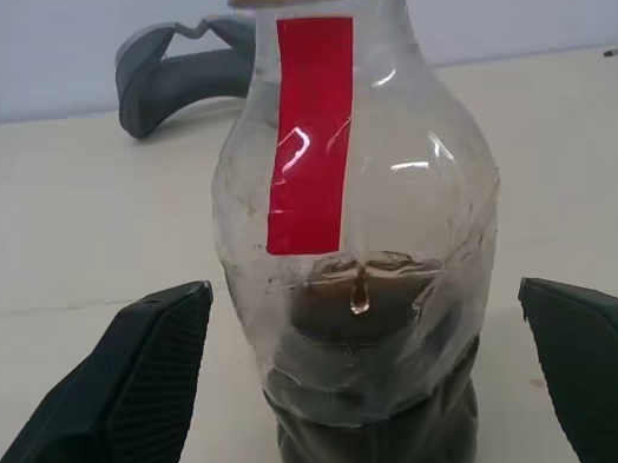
Okay, the drink @ (369, 422) versus the surface at (10, 454): which one's closer to the camera? Tell me briefly.
I'd say the surface at (10, 454).

Check: the surface at (554, 311) nearer than 10 cm to camera?
Yep.

Straight-line distance, the surface at (10, 454) to the drink @ (369, 422)? Tell me briefly.
Straight line: 6.4 cm.

is the surface at (615, 306) closer than 16 cm to the camera
Yep.

How far does the camera sit from the surface at (374, 421)? Tell me briefly.
Its depth is about 9.6 cm.

